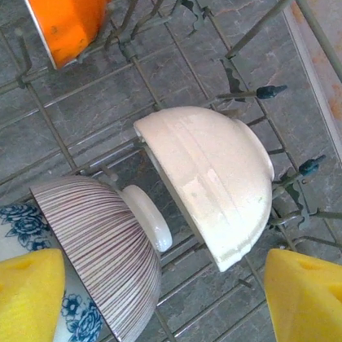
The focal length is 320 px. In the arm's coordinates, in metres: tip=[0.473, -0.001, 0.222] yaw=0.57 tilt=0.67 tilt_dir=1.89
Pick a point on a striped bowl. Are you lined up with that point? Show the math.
Striped bowl: at (105, 237)
Going straight down, the gripper lands at: (137, 238)
Error right in the picture: about -0.017 m
Error up in the picture: about 0.001 m
Picture right, in the arm's axes = (cos(yaw), sin(yaw)) = (cos(0.57), sin(0.57)) = (0.842, 0.540)
Picture up, in the arm's axes = (-sin(yaw), cos(yaw)) = (-0.540, 0.842)
Move = error right * picture right + error up * picture up = -0.017 * (0.842, 0.540) + 0.001 * (-0.540, 0.842) = (-0.015, -0.008) m
Goal = tip + move = (0.473, -0.001) + (-0.015, -0.008) = (0.458, -0.009) m
Distance to move = sqrt((-0.015)^2 + (-0.008)^2) = 0.017 m
Lined up (within 0.02 m)? 0.017 < 0.02, so yes
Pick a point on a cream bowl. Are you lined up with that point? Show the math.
Cream bowl: at (214, 180)
Going straight down, the gripper lands at: (137, 238)
Error right in the picture: about 0.039 m
Error up in the picture: about 0.030 m
Picture right, in the arm's axes = (cos(yaw), sin(yaw)) = (cos(0.57), sin(0.57)) = (0.842, 0.540)
Picture up, in the arm's axes = (-sin(yaw), cos(yaw)) = (-0.540, 0.842)
Move = error right * picture right + error up * picture up = 0.039 * (0.842, 0.540) + 0.030 * (-0.540, 0.842) = (0.017, 0.046) m
Goal = tip + move = (0.473, -0.001) + (0.017, 0.046) = (0.490, 0.045) m
Distance to move = sqrt(0.017^2 + 0.046^2) = 0.049 m
Lined up (within 0.02 m)? 0.049 >= 0.02, so no
